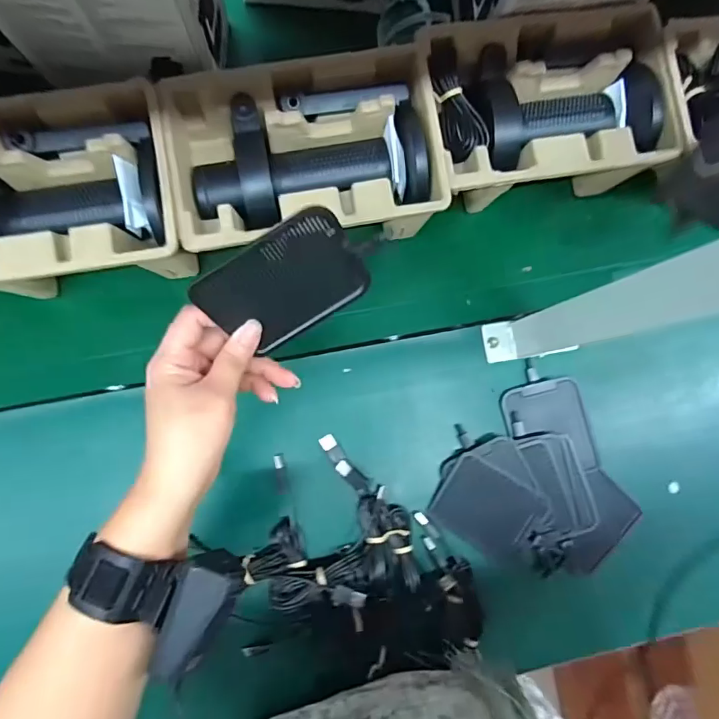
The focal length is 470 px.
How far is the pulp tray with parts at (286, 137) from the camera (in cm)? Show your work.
Edges: (170, 176), (440, 139)
True span ≈ 23.9 cm
Apparent span = √((440 − 170)² + (176 − 139)²) = 273 px
Distance = focal length × true span ÷ apparent span = 470 × 23.9 ÷ 273 = 41.1 cm
